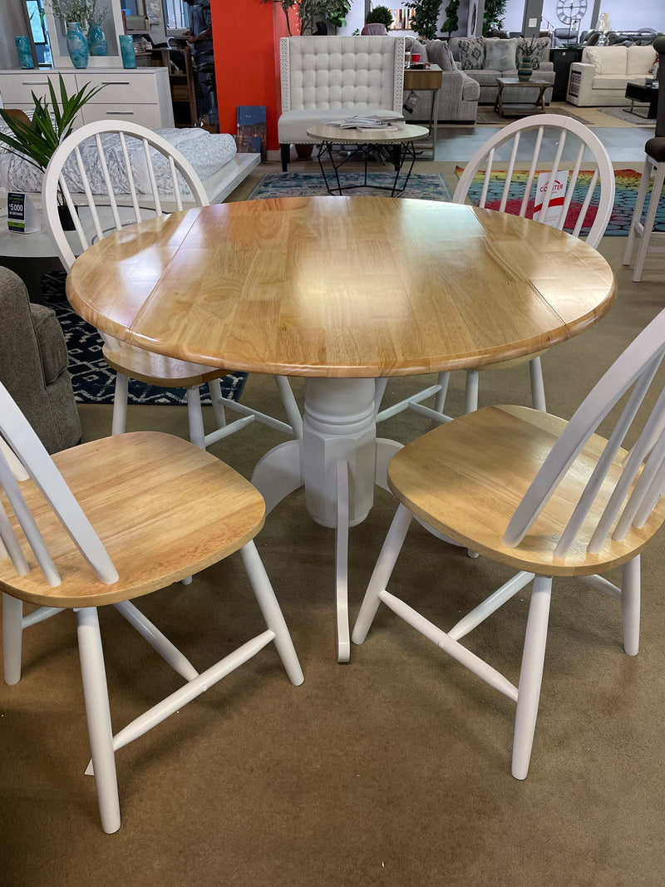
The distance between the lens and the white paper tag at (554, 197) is 2.3 m.
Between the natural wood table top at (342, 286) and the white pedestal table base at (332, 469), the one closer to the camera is the natural wood table top.
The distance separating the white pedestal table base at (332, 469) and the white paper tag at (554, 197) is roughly 0.9 m.
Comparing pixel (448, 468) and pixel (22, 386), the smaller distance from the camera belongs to pixel (448, 468).
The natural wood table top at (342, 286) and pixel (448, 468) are 0.4 m apart.
